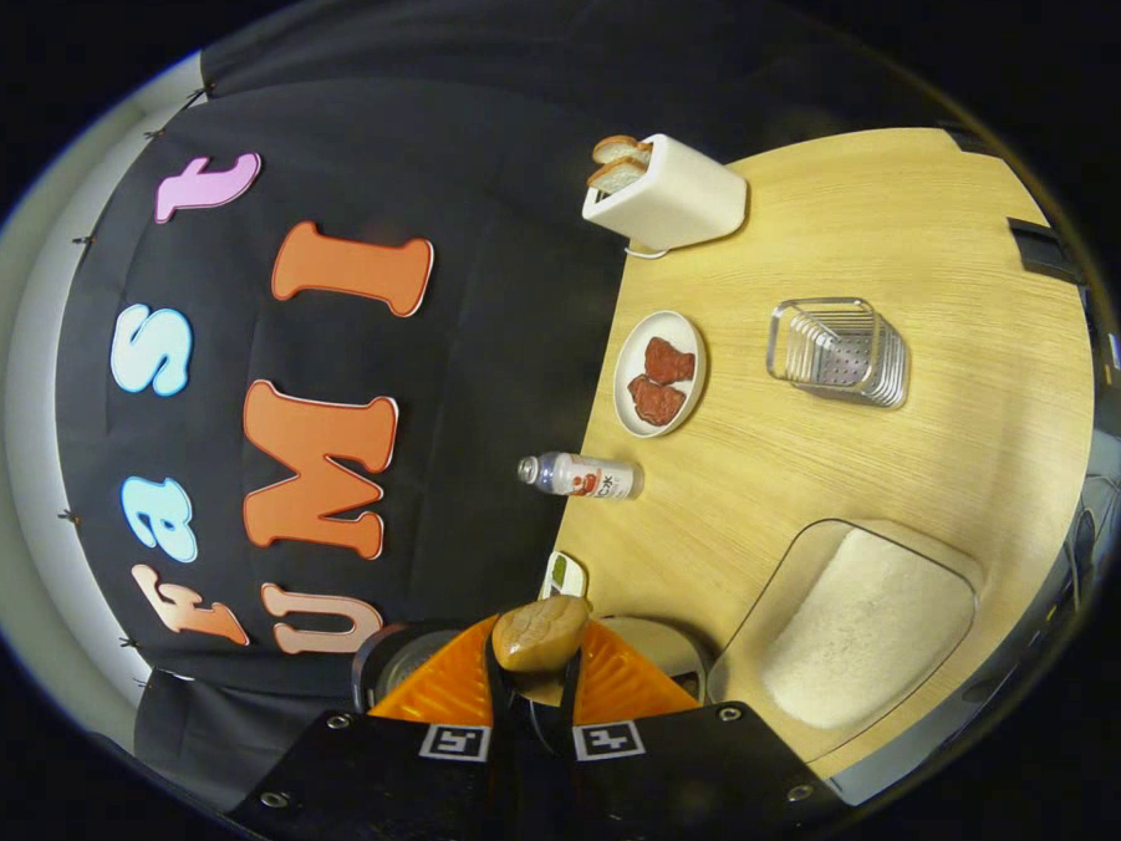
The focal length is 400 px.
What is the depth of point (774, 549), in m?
0.334
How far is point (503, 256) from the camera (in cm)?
63.3
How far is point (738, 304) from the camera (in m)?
0.413
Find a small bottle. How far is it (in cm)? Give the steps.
Position in the image: (565, 473)
Opposite edges: (517, 468), (641, 482)
Size in pixels = sqrt((641 - 517)**2 + (482 - 468)**2) = 125 px
Actual size ~ 17.6 cm
Depth = focal length * actual size / size in pixels = 400 * 17.6 / 125 = 56.3 cm
